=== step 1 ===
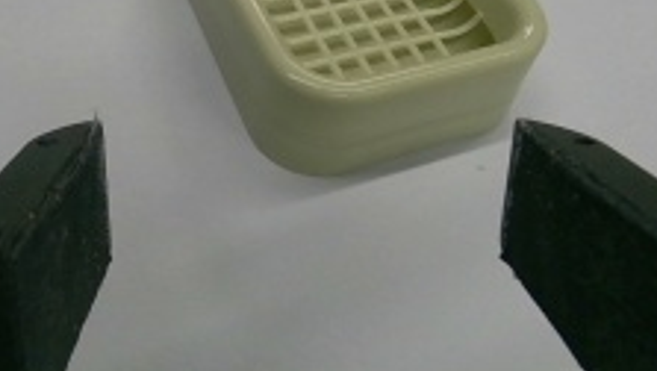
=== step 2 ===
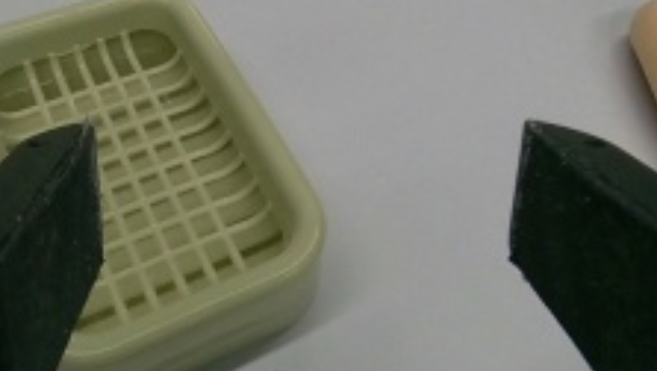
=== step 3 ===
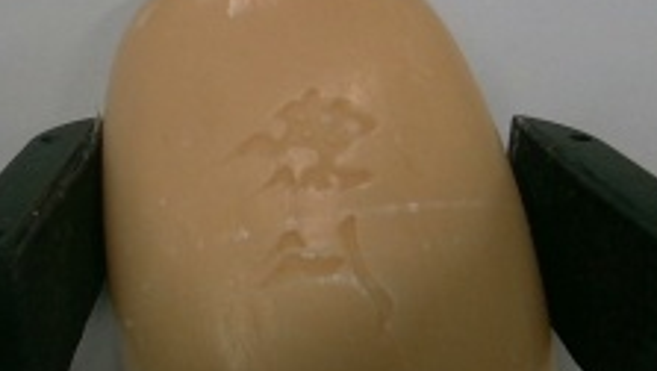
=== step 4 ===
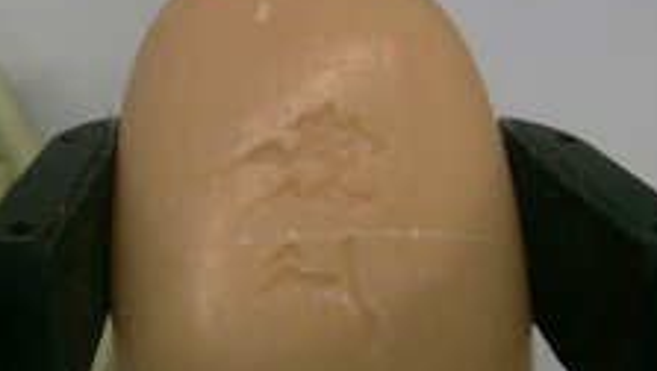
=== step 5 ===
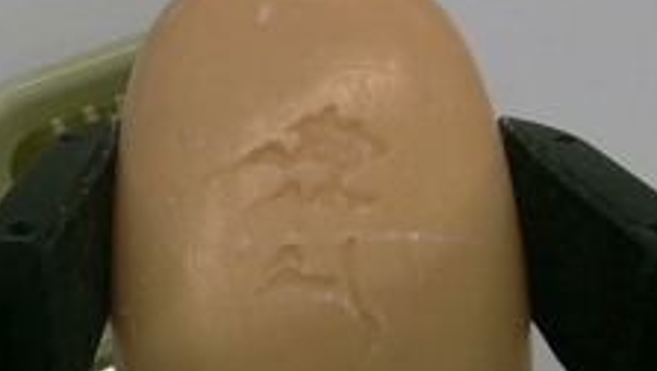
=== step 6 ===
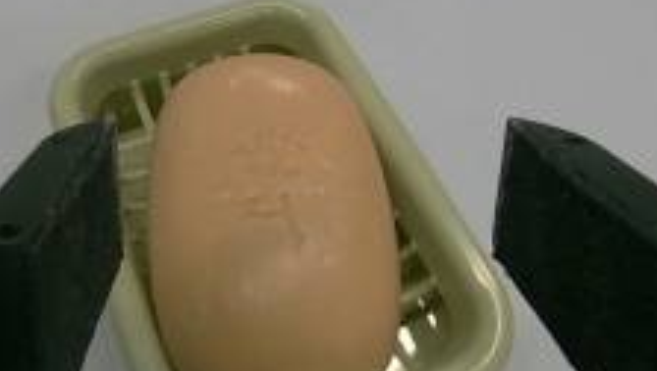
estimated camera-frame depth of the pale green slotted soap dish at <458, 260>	15.6 centimetres
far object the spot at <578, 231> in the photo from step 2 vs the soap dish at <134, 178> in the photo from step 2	the soap dish at <134, 178> in the photo from step 2
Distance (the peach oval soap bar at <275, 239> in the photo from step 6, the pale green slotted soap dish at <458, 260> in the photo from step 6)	4.8 centimetres
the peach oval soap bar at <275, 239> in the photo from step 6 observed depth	13.0 centimetres
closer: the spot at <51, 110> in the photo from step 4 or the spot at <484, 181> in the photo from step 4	the spot at <484, 181> in the photo from step 4
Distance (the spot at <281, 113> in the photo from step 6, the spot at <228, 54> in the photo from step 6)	4.9 centimetres
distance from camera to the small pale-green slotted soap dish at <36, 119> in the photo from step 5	15.0 centimetres
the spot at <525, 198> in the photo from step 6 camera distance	9.5 centimetres
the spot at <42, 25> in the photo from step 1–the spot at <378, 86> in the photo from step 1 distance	11.0 centimetres
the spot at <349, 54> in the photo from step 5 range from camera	8.4 centimetres
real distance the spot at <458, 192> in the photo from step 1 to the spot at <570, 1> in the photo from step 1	10.3 centimetres
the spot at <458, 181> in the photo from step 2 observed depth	22.7 centimetres
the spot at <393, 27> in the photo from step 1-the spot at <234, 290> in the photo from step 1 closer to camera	the spot at <234, 290> in the photo from step 1
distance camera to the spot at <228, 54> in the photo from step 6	18.5 centimetres
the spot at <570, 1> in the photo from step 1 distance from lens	24.1 centimetres
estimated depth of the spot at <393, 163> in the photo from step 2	22.7 centimetres
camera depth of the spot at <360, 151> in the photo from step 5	8.0 centimetres
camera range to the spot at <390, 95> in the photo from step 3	7.7 centimetres
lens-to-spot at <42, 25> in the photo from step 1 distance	19.0 centimetres
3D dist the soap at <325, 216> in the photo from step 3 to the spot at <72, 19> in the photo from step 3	7.0 centimetres
